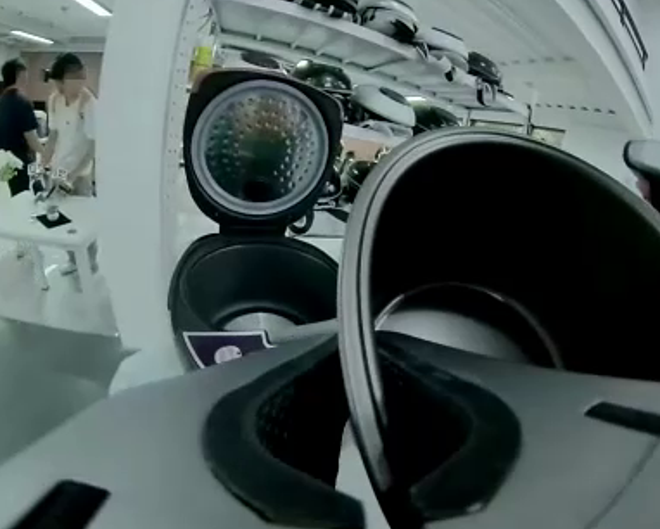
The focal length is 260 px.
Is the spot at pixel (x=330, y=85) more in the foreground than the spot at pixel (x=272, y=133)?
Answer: no
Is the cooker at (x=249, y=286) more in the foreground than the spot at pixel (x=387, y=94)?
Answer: yes
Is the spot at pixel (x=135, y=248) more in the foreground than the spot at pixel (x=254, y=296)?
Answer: no
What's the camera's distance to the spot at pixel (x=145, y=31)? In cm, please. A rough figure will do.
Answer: approx. 54 cm
